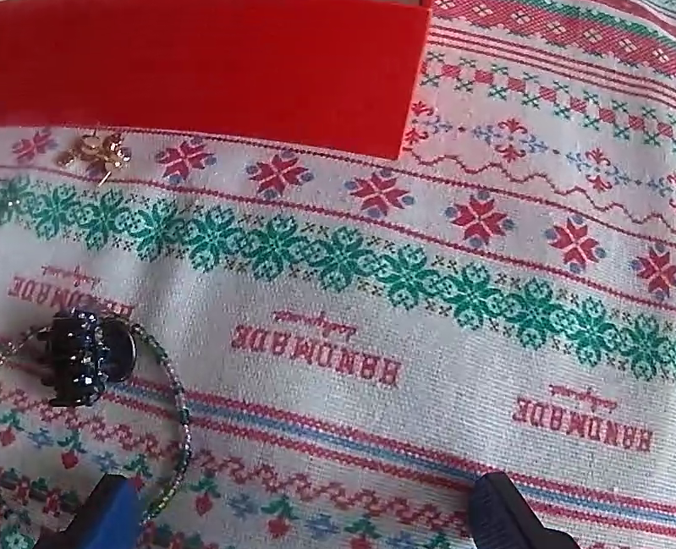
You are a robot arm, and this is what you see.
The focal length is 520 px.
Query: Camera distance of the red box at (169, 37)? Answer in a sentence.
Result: The camera is 0.116 meters from the red box at (169, 37).
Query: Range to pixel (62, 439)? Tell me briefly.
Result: Somewhere near 0.113 meters.
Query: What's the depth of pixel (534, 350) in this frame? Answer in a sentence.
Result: Pixel (534, 350) sits about 0.125 meters away.
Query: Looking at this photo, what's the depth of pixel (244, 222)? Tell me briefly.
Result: 0.139 meters or so.
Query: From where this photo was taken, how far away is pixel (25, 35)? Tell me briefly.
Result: 0.114 meters.
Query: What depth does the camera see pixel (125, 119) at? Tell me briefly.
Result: Close to 0.150 meters.
